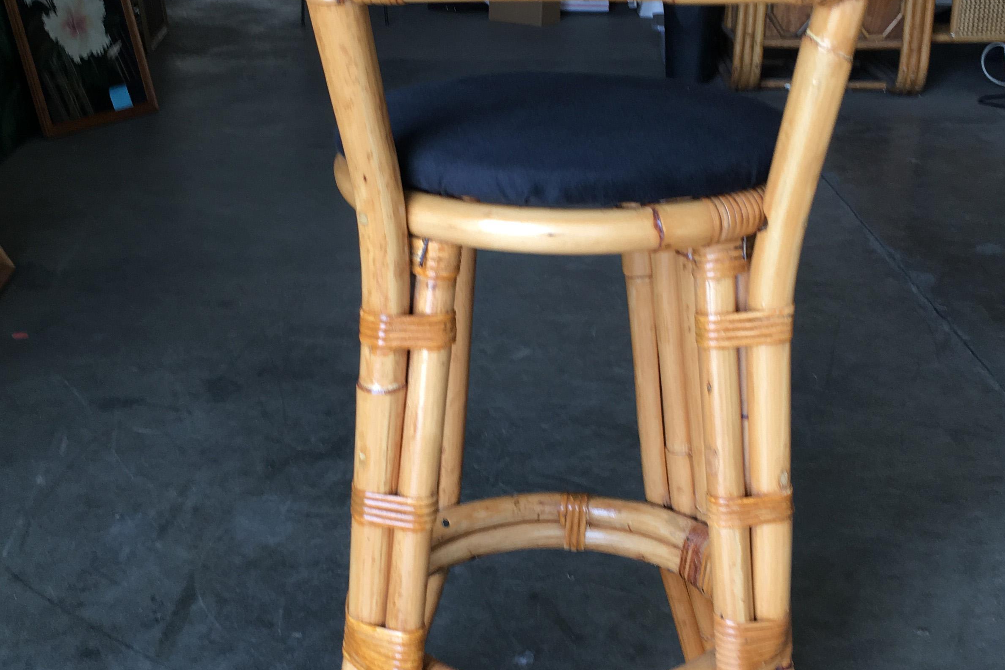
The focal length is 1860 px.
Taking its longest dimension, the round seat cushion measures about 0.34 m.
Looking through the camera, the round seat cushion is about 1.65 m away.
